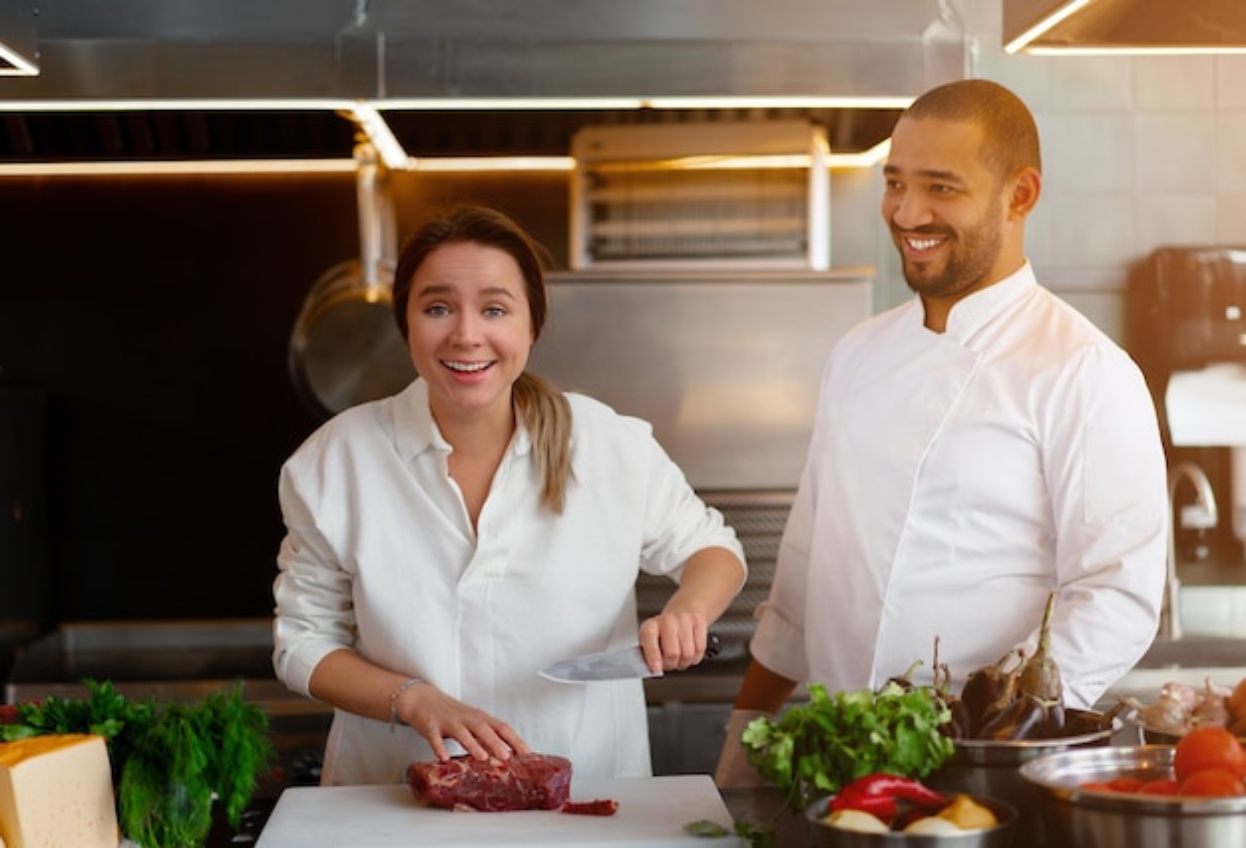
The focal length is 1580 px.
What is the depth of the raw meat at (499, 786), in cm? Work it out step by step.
Edges: (406, 782), (572, 780)
Real size: about 20.2 cm
Size in the image = sqrt((572 - 406)^2 + (782 - 780)^2) = 166 px
Distance from the camera = focal length * real size / size in the image = 1580 * 20.2 / 166 = 192.3 cm
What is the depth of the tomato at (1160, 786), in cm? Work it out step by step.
Edges: (1137, 790), (1178, 789)
Real size: about 3.9 cm
Size in the image = sqrt((1178 - 1137)^2 + (790 - 789)^2) = 41 px
Distance from the camera = focal length * real size / size in the image = 1580 * 3.9 / 41 = 150.3 cm
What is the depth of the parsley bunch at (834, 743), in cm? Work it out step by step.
Edges: (747, 758), (951, 714)
Real size: about 21.9 cm
Size in the image = sqrt((951 - 747)^2 + (758 - 714)^2) = 209 px
Distance from the camera = focal length * real size / size in the image = 1580 * 21.9 / 209 = 165.6 cm
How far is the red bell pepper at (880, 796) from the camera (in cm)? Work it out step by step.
Edges: (840, 789), (942, 809)
Real size: about 10.2 cm
Size in the image = sqrt((942 - 840)^2 + (809 - 789)^2) = 104 px
Distance from the camera = focal length * real size / size in the image = 1580 * 10.2 / 104 = 155.0 cm
